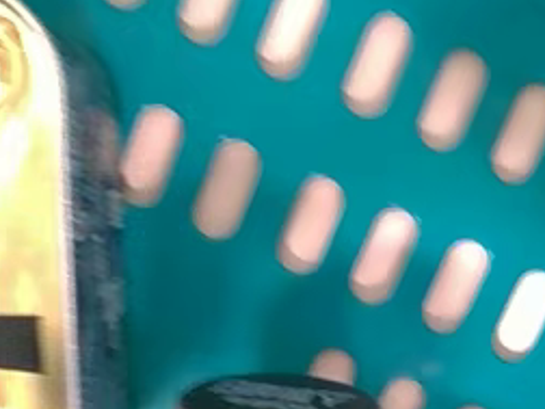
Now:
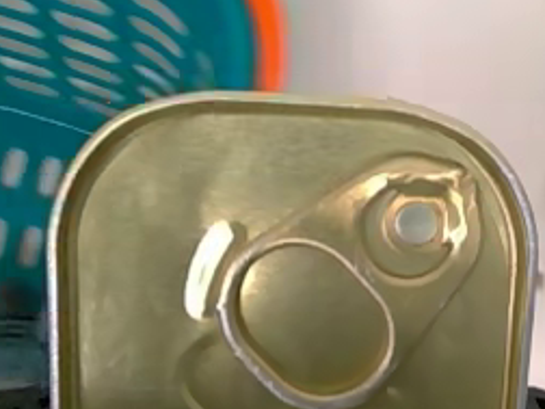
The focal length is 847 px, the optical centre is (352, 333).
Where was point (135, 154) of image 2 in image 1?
moved
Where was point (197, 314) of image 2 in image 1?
moved
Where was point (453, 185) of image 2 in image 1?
moved
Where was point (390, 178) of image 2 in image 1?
moved
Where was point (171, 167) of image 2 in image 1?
moved
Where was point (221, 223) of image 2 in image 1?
moved
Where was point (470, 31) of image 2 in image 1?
out of view
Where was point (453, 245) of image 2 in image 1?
moved
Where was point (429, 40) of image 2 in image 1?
out of view
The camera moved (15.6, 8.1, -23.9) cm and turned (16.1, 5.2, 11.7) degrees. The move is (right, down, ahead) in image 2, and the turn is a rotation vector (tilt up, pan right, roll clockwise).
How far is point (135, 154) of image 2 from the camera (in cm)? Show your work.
Same point in image 1: it moved, so can't triangulate
Estimated depth ≈ 9.7 cm
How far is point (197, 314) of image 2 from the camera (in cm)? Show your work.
Same point in image 1: it moved, so can't triangulate
Estimated depth ≈ 10.0 cm
